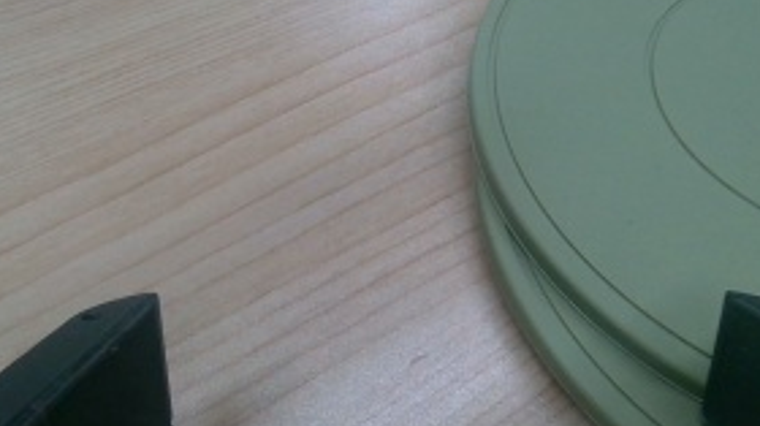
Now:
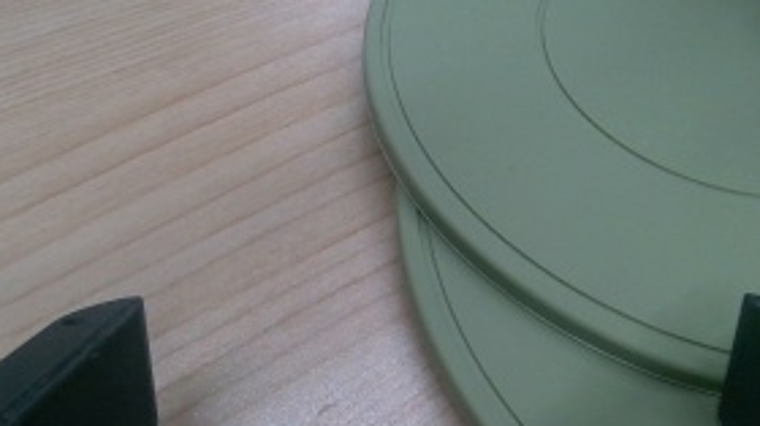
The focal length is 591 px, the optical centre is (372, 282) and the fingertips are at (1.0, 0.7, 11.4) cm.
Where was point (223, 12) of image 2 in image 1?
[302, 6]
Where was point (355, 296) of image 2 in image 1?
[439, 261]
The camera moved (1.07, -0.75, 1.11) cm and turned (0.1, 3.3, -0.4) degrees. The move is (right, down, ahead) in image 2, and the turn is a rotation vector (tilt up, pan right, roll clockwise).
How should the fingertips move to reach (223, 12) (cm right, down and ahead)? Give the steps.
Match in image 1: (302, 6)
Lens distortion: small
With the camera's turn undone = (302, 6) rotated by (-0.1, -3.3, 0.4) degrees = (269, 4)
Disparity in x = 269 - 223 = 46 px
Pixels from centre = 269 - 372 = -103 px
Depth = (focal length · move right - pixels from centre · move ahead) / disparity = (591 · 1.07 - (-103) · 1.11) / 46 = (632.37 - (-114.33)) / 46 = 746.7 / 46 = 16.2 cm
Right of the camera = (x - centre x) · depth / focal length = (223 - 372) · 16.2 / 591 = -4.1 cm
Down from the camera = (y - centre y) · depth / focal length = (12 - 282) · 16.2 / 591 = -7.4 cm
Offset = (right, down, depth) - fingertips = (-4.1, -7.4, 16.2) - (1.0, 0.7, 11.4) = (-5.1, -8.1, 4.8) cm
Would closing now pinch that exact spot? no
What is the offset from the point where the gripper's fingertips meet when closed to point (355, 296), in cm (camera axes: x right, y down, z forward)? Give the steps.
Match in image 1: (439, 261)
Lens distortion: small
With the camera's turn undone = (439, 261) rotated by (-0.1, -3.3, 0.4) degrees = (405, 262)
Disparity in x = 405 - 355 = 50 px
Pixels from centre = 405 - 372 = 33 px
Depth = (focal length · move right - pixels from centre · move ahead) / disparity = (591 · 1.07 - 33 · 1.11) / 50 = (632.37 - 36.63) / 50 = 595.74 / 50 = 11.9 cm
Right of the camera = (x - centre x) · depth / focal length = (355 - 372) · 11.9 / 591 = -0.3 cm
Down from the camera = (y - centre y) · depth / focal length = (296 - 282) · 11.9 / 591 = 0.3 cm
Offset = (right, down, depth) - fingertips = (-0.3, 0.3, 11.9) - (1.0, 0.7, 11.4) = (-1.3, -0.4, 0.5) cm
Would closing now pinch that exact spot? maybe
